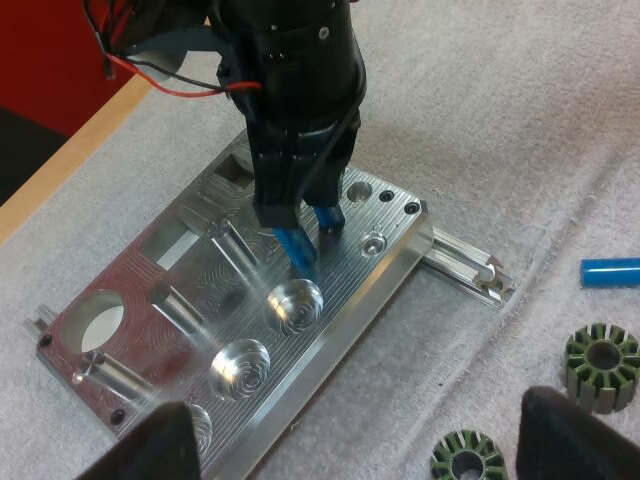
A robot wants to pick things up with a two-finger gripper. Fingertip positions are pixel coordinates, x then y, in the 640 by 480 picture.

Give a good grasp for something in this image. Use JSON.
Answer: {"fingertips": [[160, 336], [203, 293]]}

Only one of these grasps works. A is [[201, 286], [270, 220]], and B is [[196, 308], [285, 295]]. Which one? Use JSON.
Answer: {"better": "A", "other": "misses"}

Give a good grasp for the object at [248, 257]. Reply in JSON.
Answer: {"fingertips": [[213, 269], [259, 235]]}

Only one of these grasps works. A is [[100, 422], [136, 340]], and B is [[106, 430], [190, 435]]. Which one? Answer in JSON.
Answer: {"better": "A", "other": "misses"}

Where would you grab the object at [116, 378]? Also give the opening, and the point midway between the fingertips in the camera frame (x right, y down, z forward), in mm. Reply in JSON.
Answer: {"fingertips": [[99, 406], [138, 354]], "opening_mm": 38, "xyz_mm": [-134, 81, 385]}

